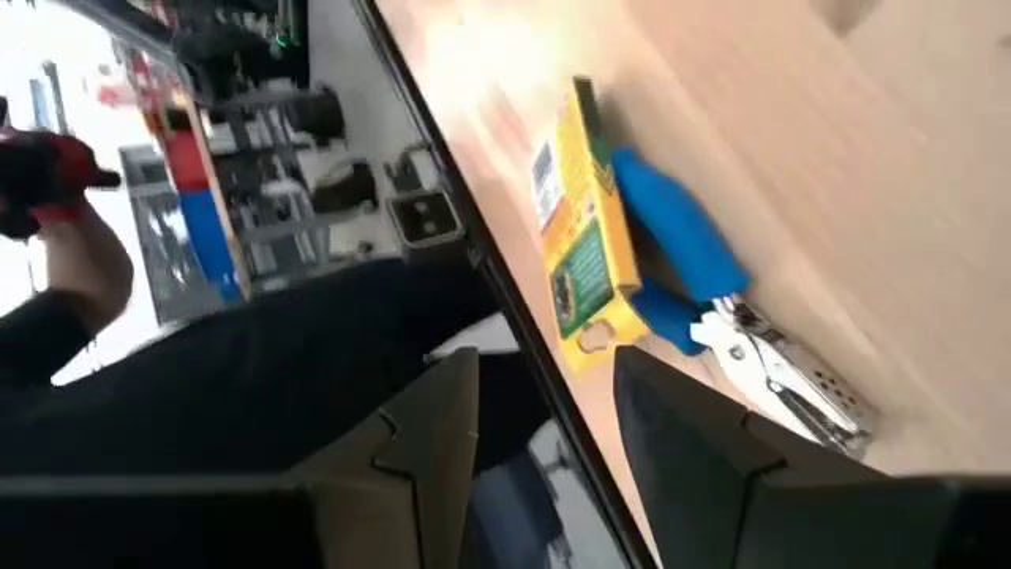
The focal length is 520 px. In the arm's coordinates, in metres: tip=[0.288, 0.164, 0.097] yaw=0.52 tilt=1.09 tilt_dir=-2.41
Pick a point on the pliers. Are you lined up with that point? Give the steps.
Pliers: at (798, 392)
Going straight down, the gripper lands at: (841, 261)
Offset right in the picture ≈ 0.007 m, ignoring height (the point only appears left of the landing spot because of the viewpoint)
Offset up in the picture ≈ -0.041 m
Picture right, in the arm's axes = (cos(yaw), sin(yaw)) = (cos(0.52), sin(0.52)) = (0.868, 0.497)
Picture up, in the arm's axes = (-sin(yaw), cos(yaw)) = (-0.497, 0.868)
Move = offset right × picture right + offset up × picture up = 0.007 × (0.868, 0.497) + (-0.041) × (-0.497, 0.868) = (0.026, -0.032) m
New position = tip + move = (0.288, 0.164) + (0.026, -0.032) = (0.314, 0.132) m
Length of the move = √(0.026² + (-0.032)²) = 0.041 m
Lined up (within 0.02 m)? 0.041 ≥ 0.02, so no
